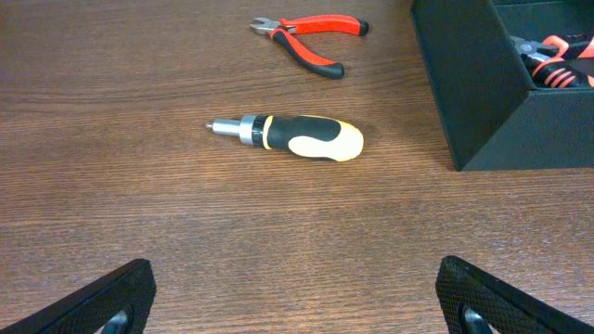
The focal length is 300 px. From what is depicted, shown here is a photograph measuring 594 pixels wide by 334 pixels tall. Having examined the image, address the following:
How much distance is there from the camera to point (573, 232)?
186 mm

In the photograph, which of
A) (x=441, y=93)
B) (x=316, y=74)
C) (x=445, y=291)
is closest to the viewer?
(x=445, y=291)

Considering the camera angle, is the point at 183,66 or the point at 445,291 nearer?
the point at 445,291

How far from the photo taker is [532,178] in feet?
0.672

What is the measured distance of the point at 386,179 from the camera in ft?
0.694

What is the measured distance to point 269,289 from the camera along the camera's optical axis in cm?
18.2

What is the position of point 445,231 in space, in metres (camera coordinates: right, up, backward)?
(0.094, -0.041, -0.192)

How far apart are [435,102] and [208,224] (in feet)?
0.647

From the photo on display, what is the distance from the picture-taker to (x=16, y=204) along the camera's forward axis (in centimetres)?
21.9

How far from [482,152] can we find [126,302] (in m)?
0.198

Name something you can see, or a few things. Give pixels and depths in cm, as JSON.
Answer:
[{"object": "stubby yellow-and-black screwdriver", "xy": [296, 136], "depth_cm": 20.0}, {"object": "red-handled cutters", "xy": [320, 25], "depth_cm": 28.1}]

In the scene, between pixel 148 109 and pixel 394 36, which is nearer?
pixel 148 109

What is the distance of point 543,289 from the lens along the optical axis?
17.2cm

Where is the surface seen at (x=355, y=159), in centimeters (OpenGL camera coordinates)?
(4.1, 0.6, -22.1)

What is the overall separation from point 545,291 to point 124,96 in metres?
0.337

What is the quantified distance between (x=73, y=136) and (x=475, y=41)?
30.7cm

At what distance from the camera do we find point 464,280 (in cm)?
8.1

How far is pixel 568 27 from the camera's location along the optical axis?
270mm
